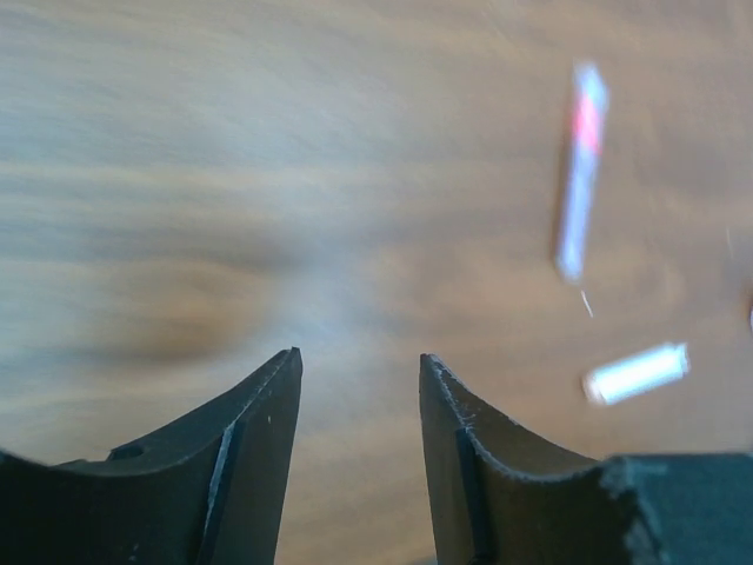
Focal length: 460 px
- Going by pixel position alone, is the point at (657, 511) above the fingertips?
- No.
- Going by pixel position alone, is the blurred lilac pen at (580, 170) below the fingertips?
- No.
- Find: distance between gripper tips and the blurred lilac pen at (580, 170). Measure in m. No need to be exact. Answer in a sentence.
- The distance separating the blurred lilac pen at (580, 170) from the fingertips is 0.21 meters.
